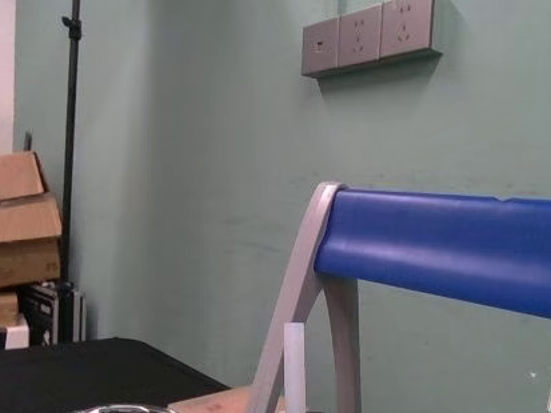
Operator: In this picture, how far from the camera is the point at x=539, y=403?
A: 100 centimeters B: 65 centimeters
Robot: B
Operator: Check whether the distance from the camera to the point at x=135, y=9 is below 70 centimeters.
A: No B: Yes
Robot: A
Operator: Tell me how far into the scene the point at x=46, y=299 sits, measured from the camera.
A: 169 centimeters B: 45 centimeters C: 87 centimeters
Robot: A
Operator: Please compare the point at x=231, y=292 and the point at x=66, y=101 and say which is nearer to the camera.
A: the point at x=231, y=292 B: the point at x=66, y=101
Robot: A
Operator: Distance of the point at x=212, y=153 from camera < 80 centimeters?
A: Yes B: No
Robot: B
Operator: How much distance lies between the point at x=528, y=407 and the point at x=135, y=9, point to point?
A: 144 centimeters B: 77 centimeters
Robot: A
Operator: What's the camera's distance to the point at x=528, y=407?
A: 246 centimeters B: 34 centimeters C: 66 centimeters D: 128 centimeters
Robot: C
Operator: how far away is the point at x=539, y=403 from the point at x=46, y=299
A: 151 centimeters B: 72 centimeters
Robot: A
